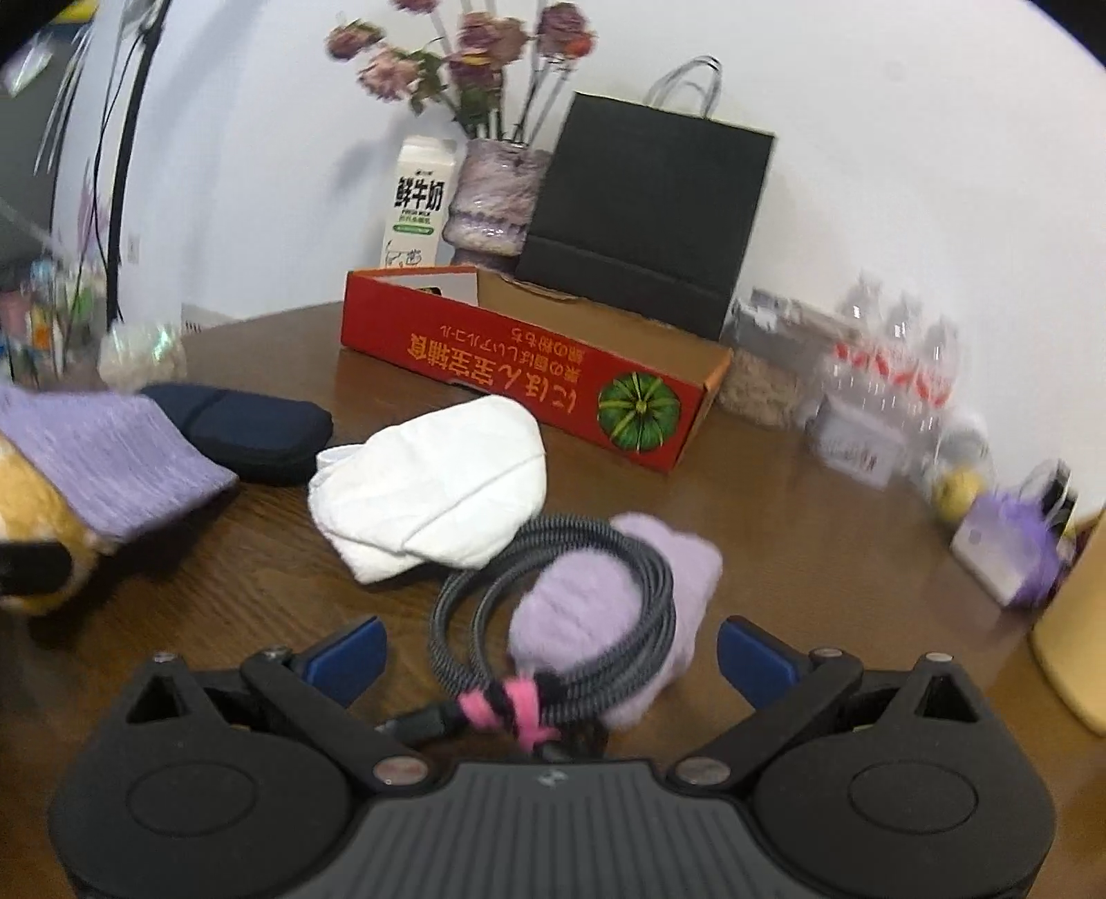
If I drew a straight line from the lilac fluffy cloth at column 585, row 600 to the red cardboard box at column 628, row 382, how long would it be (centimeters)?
21.6
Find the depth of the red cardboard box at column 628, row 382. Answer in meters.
0.349
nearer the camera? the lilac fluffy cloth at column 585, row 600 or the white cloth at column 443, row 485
lilac fluffy cloth
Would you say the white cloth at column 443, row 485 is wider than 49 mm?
yep
